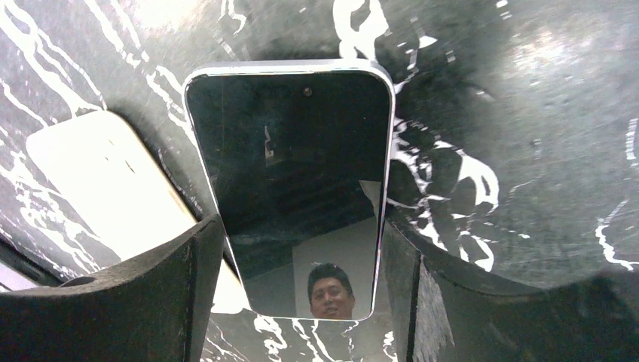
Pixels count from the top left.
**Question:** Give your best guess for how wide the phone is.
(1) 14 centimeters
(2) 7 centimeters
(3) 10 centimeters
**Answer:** (2) 7 centimeters

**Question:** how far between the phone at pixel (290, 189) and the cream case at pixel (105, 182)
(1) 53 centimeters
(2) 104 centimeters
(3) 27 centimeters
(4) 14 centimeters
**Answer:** (4) 14 centimeters

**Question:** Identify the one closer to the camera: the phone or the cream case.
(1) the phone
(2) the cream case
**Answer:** (1) the phone

